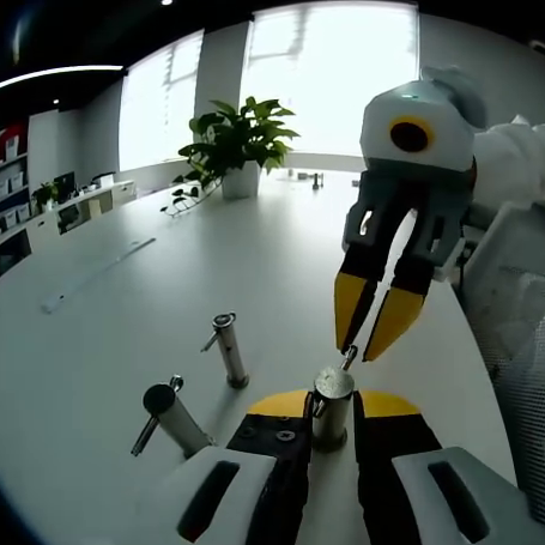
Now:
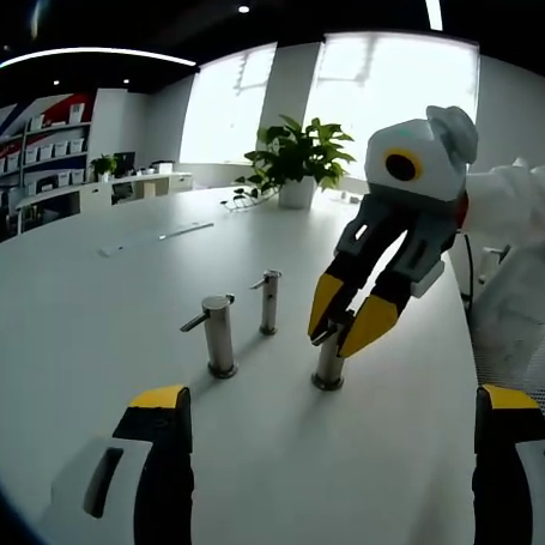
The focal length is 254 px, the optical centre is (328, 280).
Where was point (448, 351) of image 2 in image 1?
[452, 352]
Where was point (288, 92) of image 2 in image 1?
[219, 78]
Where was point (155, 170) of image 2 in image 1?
[96, 186]
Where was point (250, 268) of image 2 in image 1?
[201, 291]
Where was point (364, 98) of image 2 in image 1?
[299, 71]
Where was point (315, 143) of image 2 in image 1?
[253, 123]
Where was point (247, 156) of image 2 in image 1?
[181, 152]
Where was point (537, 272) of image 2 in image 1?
[532, 241]
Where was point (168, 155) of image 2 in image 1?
[107, 166]
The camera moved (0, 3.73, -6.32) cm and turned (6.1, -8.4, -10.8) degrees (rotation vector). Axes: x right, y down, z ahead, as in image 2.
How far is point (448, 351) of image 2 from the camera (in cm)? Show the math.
Same point in image 1: (452, 352)
Lens distortion: too large to triangulate
Depth by eye ~ 25.8 cm
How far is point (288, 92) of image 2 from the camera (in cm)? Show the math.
Same point in image 1: (219, 78)
Lens distortion: too large to triangulate
Depth by eye ~ 229.7 cm
